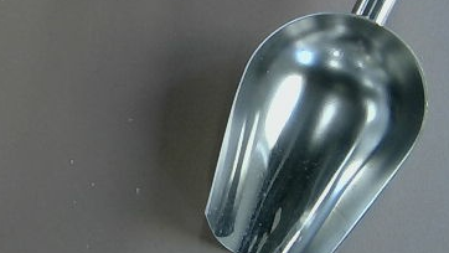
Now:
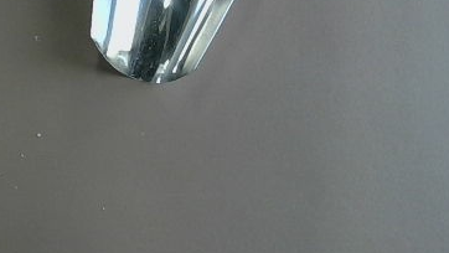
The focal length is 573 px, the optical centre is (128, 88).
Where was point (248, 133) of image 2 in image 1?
out of view
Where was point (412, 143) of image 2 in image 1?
out of view
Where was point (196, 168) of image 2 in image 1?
out of view
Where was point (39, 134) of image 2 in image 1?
out of view
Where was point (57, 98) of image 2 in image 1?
out of view
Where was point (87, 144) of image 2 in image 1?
out of view
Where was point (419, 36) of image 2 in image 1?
out of view
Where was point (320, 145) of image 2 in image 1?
out of view
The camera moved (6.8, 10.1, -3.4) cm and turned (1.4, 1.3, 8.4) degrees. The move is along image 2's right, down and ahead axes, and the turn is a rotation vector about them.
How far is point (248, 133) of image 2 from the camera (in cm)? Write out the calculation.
Match in image 1: out of view, so can't triangulate
Depth by eye ≈ 35.4 cm
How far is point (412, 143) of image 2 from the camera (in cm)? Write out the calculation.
Match in image 1: out of view, so can't triangulate
Depth by eye ≈ 34.6 cm
